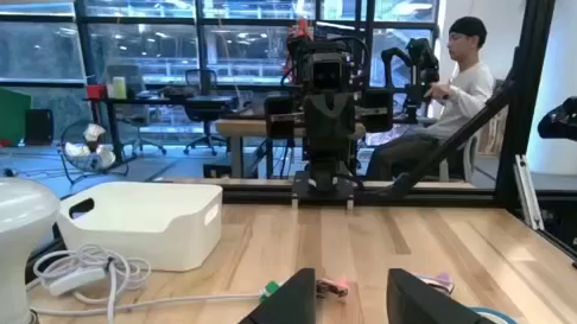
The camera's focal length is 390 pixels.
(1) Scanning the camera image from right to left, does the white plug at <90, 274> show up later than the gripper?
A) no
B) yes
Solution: B)
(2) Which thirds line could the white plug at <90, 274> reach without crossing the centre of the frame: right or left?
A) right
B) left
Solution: B)
